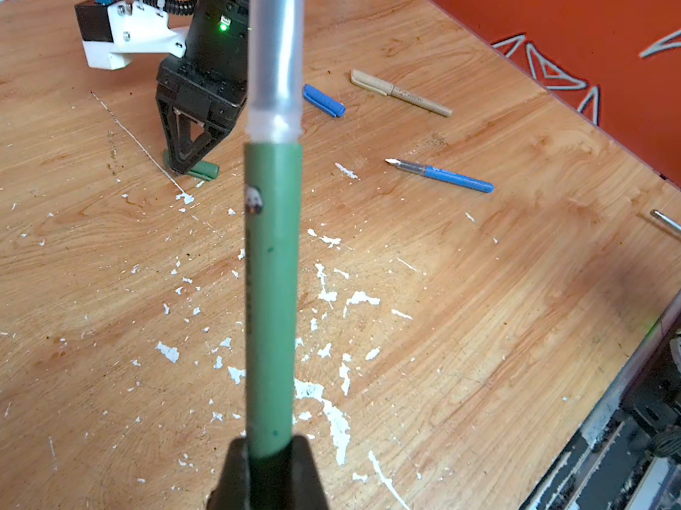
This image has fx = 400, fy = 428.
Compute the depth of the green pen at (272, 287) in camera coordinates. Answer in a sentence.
Looking through the camera, the green pen at (272, 287) is about 8.4 centimetres away.
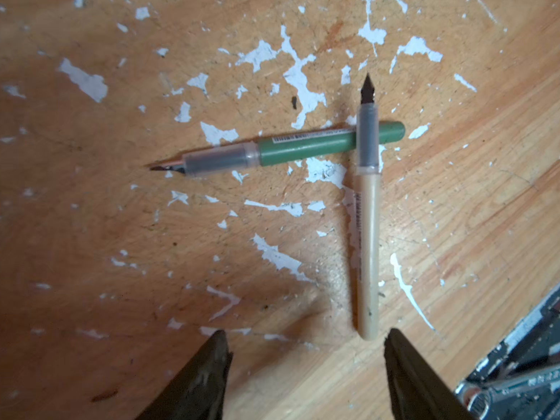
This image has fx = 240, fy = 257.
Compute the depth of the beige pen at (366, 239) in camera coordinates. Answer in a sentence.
Looking through the camera, the beige pen at (366, 239) is about 11.7 centimetres away.
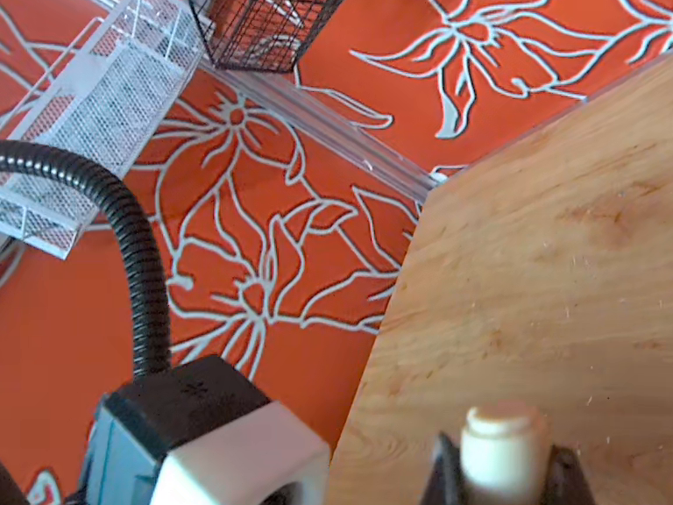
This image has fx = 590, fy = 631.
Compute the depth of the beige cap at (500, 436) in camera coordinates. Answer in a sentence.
Looking through the camera, the beige cap at (500, 436) is about 8.3 centimetres away.
